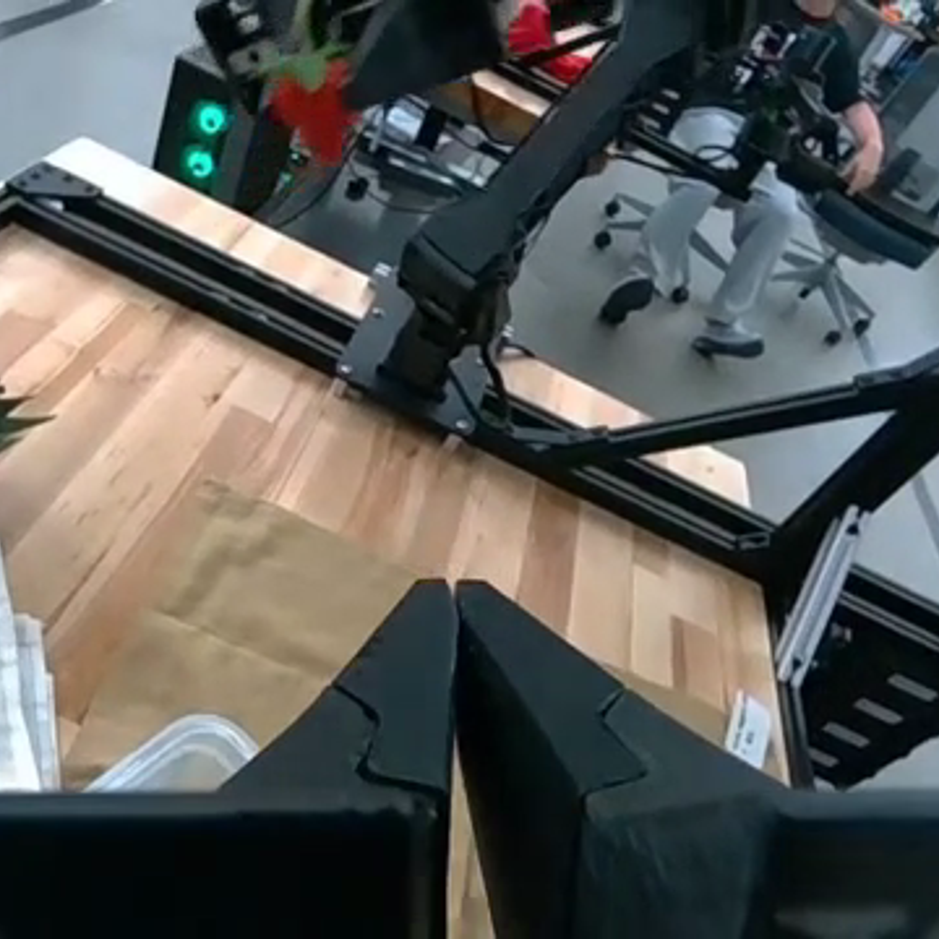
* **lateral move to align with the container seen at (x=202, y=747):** 10 cm to the left
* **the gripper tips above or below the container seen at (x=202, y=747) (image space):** above
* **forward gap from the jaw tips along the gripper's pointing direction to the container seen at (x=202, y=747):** 22 cm
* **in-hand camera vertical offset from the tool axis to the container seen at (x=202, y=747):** 19 cm down
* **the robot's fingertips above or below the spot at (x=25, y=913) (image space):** above
